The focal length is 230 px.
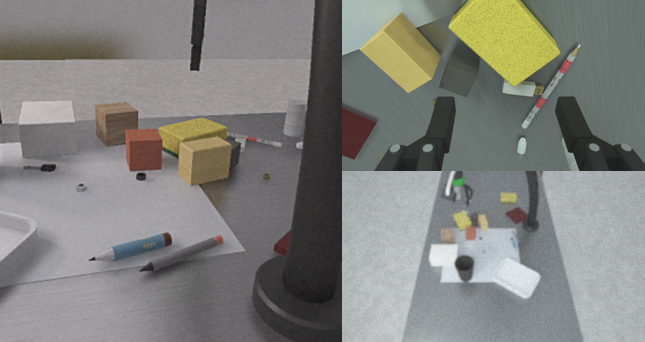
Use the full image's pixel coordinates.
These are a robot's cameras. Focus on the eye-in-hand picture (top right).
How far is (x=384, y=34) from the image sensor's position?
0.686 feet

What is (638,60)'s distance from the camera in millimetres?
281

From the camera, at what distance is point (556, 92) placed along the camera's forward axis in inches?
12.28

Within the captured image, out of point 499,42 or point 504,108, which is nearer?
point 499,42

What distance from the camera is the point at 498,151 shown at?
0.38 m

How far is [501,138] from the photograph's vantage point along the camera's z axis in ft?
1.20

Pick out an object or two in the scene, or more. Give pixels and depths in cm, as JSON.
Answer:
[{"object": "block", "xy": [402, 53], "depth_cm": 22.0}, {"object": "pencil", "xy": [551, 87], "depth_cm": 29.6}, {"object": "sponge", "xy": [505, 37], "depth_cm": 22.5}, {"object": "plug", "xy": [522, 89], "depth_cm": 29.6}, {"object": "cube", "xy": [460, 74], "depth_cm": 25.6}]

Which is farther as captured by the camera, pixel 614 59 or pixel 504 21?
pixel 614 59

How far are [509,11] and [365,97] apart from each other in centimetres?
23.3

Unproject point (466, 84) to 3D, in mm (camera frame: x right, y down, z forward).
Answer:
(-30, -1, 264)

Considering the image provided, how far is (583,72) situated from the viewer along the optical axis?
0.960 feet

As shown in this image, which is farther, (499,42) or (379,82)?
(379,82)

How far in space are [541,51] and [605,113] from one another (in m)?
0.17

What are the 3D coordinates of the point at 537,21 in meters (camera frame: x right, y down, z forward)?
(0.045, -0.065, 0.239)

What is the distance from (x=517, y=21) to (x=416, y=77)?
11.3cm

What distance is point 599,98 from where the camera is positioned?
0.32 meters

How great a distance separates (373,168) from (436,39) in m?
0.29

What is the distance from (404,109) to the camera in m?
0.33
